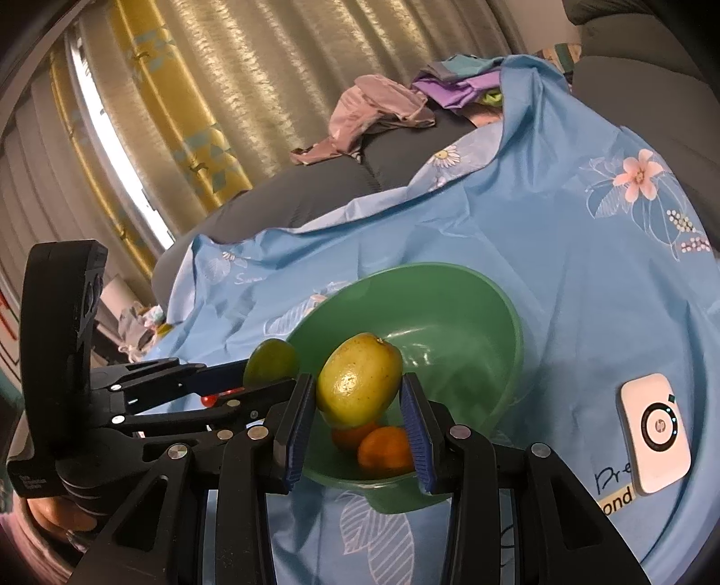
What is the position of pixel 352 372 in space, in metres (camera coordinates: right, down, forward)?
(-0.003, 0.025, 0.107)

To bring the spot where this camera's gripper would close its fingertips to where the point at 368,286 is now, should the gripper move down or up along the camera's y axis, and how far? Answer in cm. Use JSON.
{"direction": "up", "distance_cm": 5.9}

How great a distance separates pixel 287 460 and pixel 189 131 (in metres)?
1.247

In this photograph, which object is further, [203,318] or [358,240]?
[203,318]

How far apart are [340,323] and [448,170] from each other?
0.414 metres

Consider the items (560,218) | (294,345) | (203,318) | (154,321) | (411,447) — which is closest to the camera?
(411,447)

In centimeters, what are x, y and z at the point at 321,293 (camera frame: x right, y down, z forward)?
(-6.2, -2.6, 45.7)

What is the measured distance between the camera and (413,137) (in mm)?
536

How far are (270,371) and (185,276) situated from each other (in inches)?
26.77

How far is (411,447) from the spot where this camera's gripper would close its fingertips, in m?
0.047

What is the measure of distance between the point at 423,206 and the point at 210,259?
0.548 metres

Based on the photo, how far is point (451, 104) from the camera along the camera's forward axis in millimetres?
452

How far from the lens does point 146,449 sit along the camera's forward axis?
71 mm

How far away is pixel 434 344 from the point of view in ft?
0.879

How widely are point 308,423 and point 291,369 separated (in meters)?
0.085

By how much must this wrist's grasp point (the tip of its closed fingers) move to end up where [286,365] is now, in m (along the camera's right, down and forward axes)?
(-0.048, 0.000, 0.043)

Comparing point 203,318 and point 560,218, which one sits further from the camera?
point 203,318

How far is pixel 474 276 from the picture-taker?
0.213 meters

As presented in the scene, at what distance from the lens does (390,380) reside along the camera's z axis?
4.24 inches

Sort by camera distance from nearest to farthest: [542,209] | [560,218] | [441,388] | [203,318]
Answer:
[441,388], [560,218], [542,209], [203,318]

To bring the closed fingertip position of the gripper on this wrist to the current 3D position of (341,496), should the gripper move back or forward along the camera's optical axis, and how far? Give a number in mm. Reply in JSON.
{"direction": "forward", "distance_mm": 63}

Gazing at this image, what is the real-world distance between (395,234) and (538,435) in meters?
0.419

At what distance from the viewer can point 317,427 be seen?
227 mm

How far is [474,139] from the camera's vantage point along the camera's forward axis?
1.484 feet

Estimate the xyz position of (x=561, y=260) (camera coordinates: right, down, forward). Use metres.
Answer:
(0.261, -0.062, 0.284)

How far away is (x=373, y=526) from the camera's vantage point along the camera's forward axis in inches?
6.33

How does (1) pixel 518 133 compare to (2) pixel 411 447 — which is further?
(1) pixel 518 133
